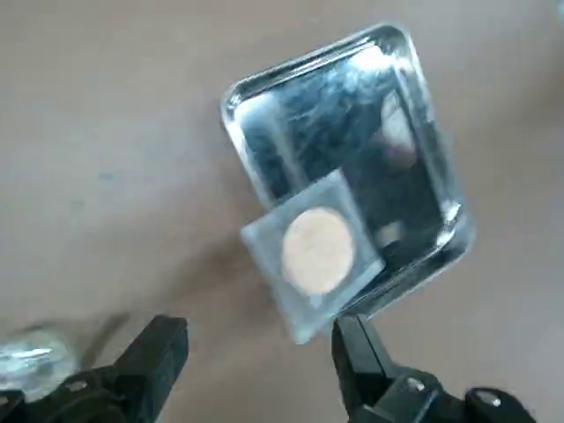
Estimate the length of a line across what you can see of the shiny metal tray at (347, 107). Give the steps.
True span ≈ 26.4 cm
Opposite edges: (306, 55), (402, 293)
Span in the image = √((402 − 306)² + (293 − 55)²) = 257 px
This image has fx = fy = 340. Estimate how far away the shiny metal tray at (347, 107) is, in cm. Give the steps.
Distance from the camera = focal length × true span / span in the image = 340 × 26.4 / 257 = 34.9 cm
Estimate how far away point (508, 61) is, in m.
0.400
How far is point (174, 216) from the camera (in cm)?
30.7
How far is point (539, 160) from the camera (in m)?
0.430
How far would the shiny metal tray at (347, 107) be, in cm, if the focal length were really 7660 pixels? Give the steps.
Distance from the camera = focal length × true span / span in the image = 7660 × 26.4 / 257 = 786.9 cm
